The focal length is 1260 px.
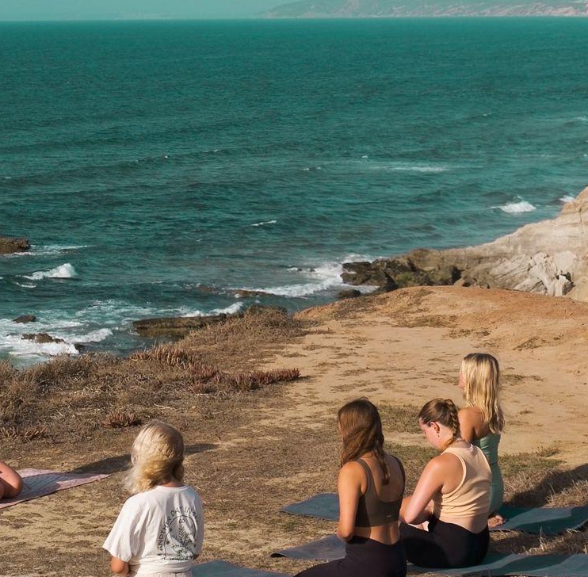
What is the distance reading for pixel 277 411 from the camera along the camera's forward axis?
50.7 ft

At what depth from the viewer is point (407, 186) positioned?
57.2 meters

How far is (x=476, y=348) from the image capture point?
19.4 metres

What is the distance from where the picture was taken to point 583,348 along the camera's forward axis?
18723mm

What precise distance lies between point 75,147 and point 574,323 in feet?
165

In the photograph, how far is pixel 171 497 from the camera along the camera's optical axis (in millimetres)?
8022

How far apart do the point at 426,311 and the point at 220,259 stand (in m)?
20.4

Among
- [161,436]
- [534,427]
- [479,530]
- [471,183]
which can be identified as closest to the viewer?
[161,436]

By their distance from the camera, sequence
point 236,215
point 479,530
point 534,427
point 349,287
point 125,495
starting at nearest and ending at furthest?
point 479,530, point 125,495, point 534,427, point 349,287, point 236,215

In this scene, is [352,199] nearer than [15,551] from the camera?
No

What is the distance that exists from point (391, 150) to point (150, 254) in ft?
97.7

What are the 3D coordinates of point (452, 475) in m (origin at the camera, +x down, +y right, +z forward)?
(1.39, 1.18, 9.43)

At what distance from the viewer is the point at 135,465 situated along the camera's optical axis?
26.3 ft

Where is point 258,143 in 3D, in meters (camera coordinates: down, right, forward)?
(-8.22, -2.00, 71.27)

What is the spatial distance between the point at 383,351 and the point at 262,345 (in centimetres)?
190

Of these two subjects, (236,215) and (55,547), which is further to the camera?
(236,215)

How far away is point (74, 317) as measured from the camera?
1338 inches

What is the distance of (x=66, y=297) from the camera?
1437 inches

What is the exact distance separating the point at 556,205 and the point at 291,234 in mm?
13503

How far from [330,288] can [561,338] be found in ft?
62.4

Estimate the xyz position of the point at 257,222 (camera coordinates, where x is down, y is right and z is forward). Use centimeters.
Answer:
(-253, -138, 4809)

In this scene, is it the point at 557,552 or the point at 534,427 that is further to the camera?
the point at 534,427

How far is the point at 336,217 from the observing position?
49.6 m
